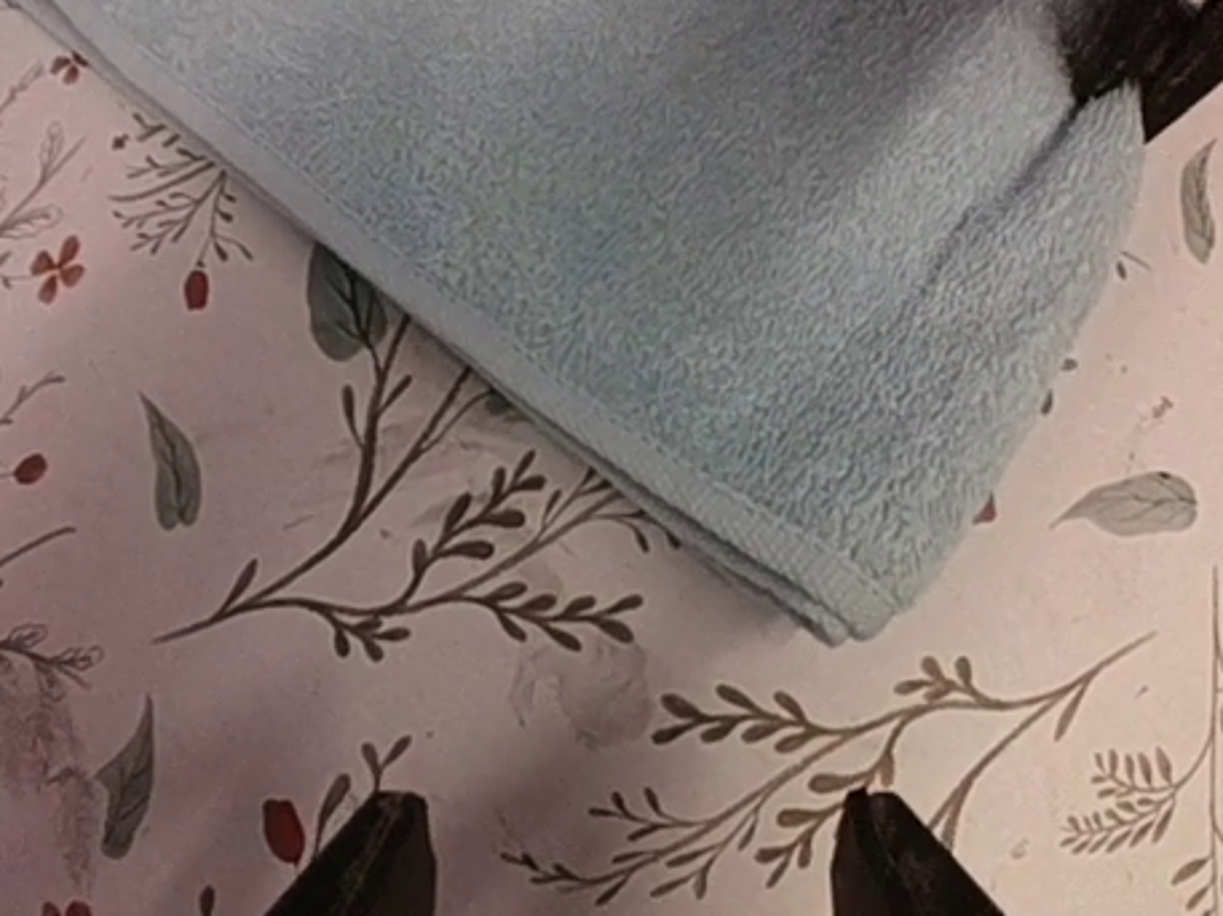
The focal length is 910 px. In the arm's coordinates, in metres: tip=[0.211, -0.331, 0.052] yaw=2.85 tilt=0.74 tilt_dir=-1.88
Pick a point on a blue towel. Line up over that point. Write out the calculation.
Blue towel: pixel (648, 54)
Spot straight below the gripper: (630, 781)
Gap right in the image ≈ 0.003 m
Gap up in the image ≈ 0.126 m
Image right, in the arm's axes = (cos(yaw), sin(yaw)) = (cos(2.85), sin(2.85)) = (-0.958, 0.287)
Image up, in the arm's axes = (-sin(yaw), cos(yaw)) = (-0.287, -0.958)
Move = gap right · image right + gap up · image up = 0.003 · (-0.958, 0.287) + 0.126 · (-0.287, -0.958) = (-0.039, -0.120) m
New position = tip + move = (0.211, -0.331) + (-0.039, -0.120) = (0.172, -0.451) m
Distance to move = √((-0.039)² + (-0.120)²) = 0.126 m
Lined up to begin with (within 0.02 m)? 0.126 ≥ 0.02, so no
